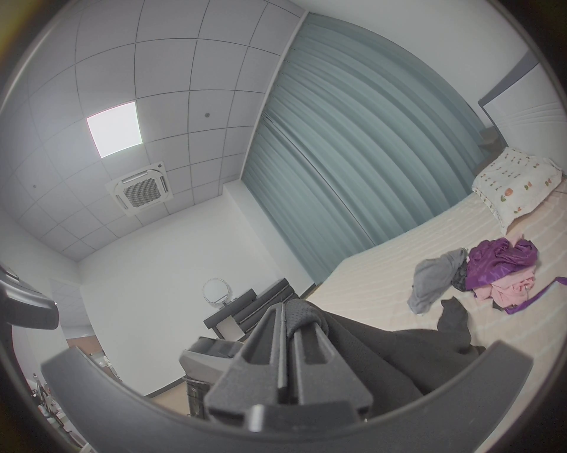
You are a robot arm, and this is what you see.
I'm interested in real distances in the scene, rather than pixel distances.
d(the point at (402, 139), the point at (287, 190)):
1.759 m
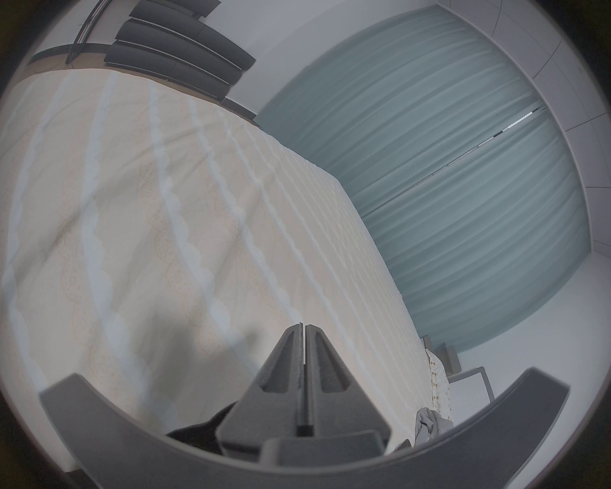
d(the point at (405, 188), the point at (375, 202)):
0.270 m
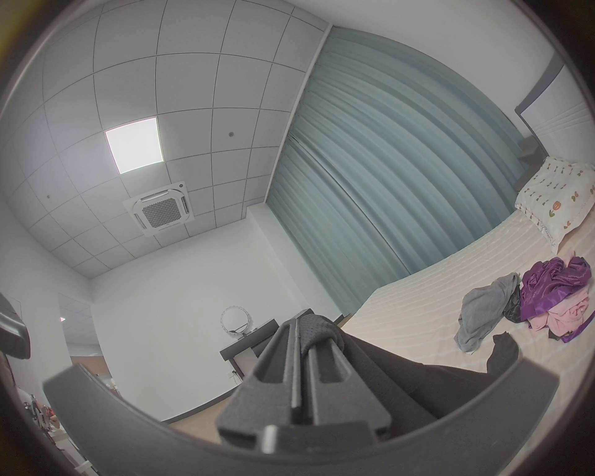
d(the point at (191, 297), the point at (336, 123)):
3.410 m
